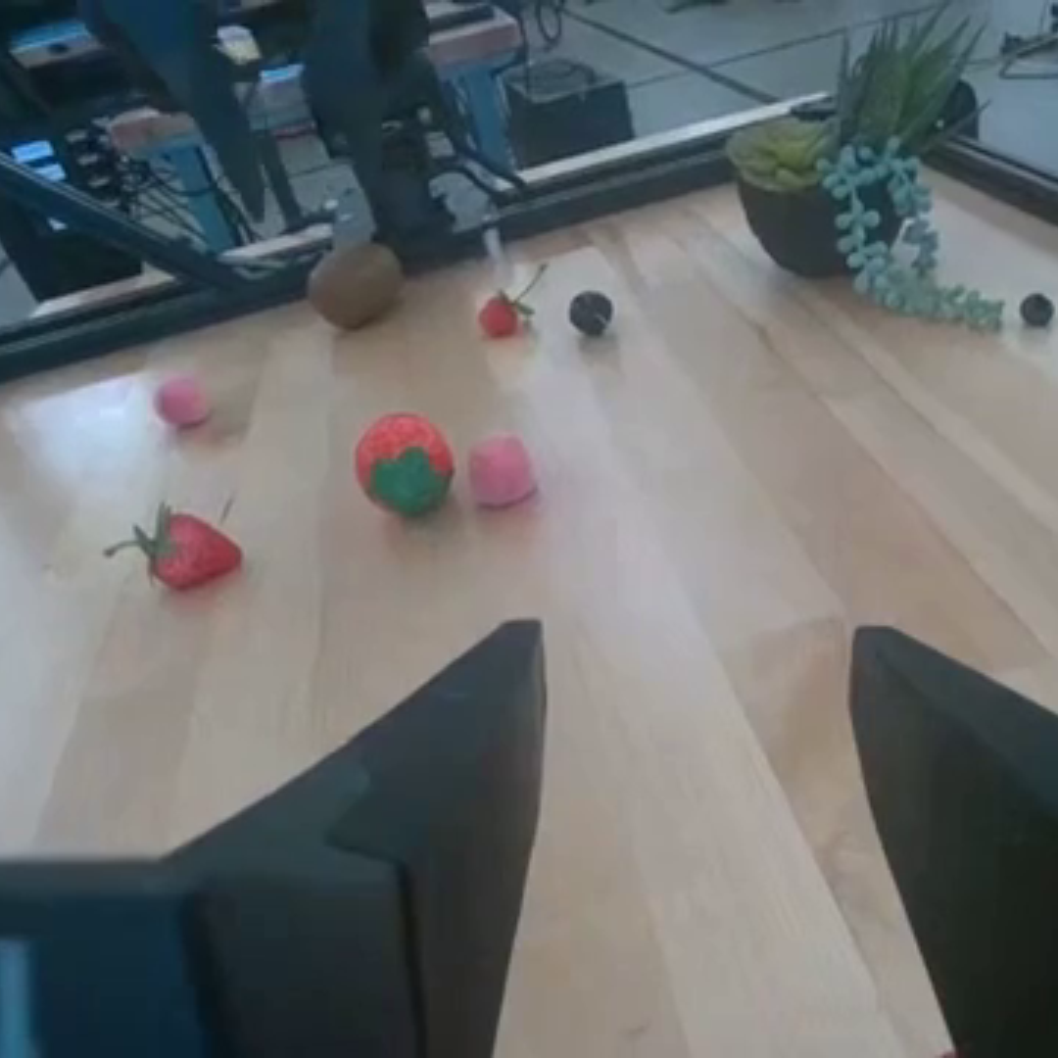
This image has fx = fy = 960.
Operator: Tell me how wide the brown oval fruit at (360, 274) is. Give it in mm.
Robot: It's about 59 millimetres across.
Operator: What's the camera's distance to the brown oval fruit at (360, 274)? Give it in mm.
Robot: I'd estimate 610 millimetres.
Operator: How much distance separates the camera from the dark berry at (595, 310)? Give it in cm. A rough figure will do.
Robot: That's 53 centimetres.
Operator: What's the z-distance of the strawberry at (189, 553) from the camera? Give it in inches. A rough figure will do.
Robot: 16 inches or so.
